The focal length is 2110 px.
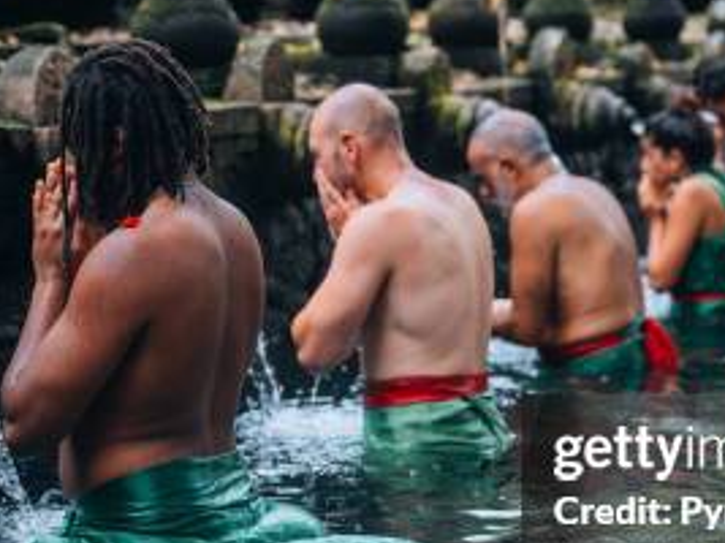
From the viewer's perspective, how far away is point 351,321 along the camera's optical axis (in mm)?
6718

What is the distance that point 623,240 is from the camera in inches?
320

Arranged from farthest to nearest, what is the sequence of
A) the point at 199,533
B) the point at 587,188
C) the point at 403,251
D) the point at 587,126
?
the point at 587,126, the point at 587,188, the point at 403,251, the point at 199,533

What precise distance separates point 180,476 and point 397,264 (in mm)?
1672

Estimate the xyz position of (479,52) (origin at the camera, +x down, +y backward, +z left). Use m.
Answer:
(-1.36, -13.15, -0.73)

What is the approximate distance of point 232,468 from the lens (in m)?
5.42

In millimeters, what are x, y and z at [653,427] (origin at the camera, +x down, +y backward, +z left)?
(610, -8232, -1135)

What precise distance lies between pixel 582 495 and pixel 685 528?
60 centimetres

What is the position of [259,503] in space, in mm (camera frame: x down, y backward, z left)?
(618, -5609, 274)

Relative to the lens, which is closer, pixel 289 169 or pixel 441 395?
pixel 441 395

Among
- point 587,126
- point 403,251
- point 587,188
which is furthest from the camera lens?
point 587,126

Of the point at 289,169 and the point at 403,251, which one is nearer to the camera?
the point at 403,251

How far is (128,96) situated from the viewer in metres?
5.17

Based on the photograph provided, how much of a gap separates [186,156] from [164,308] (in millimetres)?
415

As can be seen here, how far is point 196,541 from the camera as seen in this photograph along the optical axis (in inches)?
210

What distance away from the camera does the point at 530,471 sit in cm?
739

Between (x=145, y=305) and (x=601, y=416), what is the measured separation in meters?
3.55

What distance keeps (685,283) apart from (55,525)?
13.8 ft

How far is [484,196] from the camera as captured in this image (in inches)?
478

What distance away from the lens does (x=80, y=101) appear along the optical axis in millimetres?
5187

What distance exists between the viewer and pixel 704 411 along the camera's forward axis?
28.3 feet

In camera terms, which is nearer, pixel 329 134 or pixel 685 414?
pixel 329 134

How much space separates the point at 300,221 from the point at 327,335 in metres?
3.28
